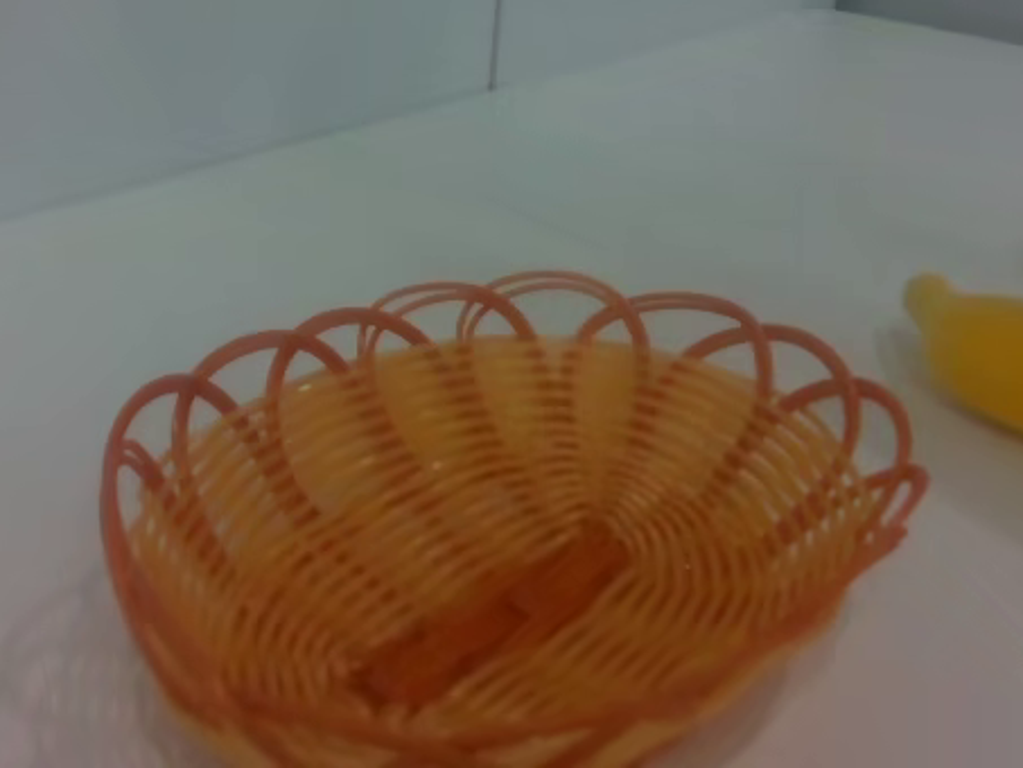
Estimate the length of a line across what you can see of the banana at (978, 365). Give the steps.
Actual size: about 3.3 cm
Edges: (968, 409), (996, 297)
Size in the image = sqrt((996 - 968)^2 + (409 - 297)^2) = 115 px
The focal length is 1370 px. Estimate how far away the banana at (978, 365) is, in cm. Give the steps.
Depth = focal length * actual size / size in the image = 1370 * 3.3 / 115 = 39.3 cm
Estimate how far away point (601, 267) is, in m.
0.47
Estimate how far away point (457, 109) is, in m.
0.65
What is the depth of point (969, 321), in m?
0.39
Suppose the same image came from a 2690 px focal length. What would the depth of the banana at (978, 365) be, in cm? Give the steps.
Depth = focal length * actual size / size in the image = 2690 * 3.3 / 115 = 77.2 cm
